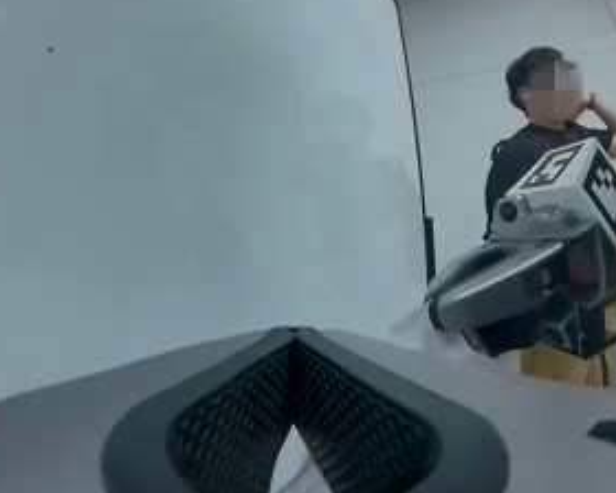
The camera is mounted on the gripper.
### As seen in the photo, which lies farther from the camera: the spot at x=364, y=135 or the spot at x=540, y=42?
The spot at x=540, y=42

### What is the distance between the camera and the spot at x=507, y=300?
20.0 cm

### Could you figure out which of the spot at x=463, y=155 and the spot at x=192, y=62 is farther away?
The spot at x=463, y=155

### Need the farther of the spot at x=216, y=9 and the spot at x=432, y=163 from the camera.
The spot at x=432, y=163

